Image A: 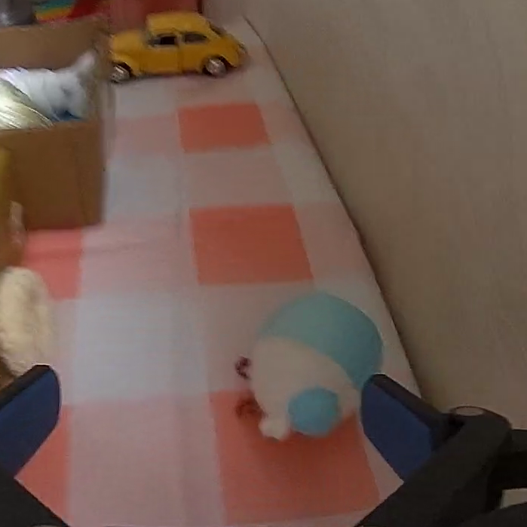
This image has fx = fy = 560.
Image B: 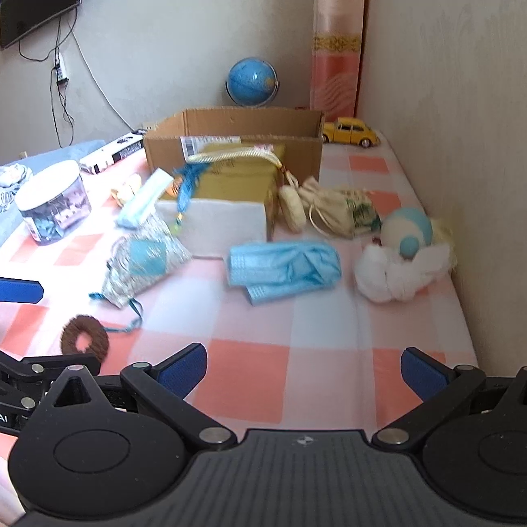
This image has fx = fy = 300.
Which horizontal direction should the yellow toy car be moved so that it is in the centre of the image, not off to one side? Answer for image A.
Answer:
Right
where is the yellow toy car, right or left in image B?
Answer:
Right
